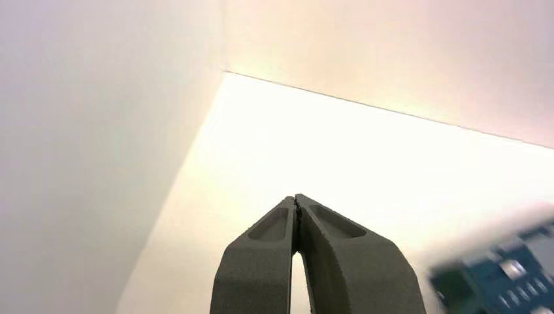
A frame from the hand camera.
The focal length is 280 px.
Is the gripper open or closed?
It looks closed.

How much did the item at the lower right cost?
Can't tell from the photo.

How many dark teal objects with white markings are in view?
There is one.

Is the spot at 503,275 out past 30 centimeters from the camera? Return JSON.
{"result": true}

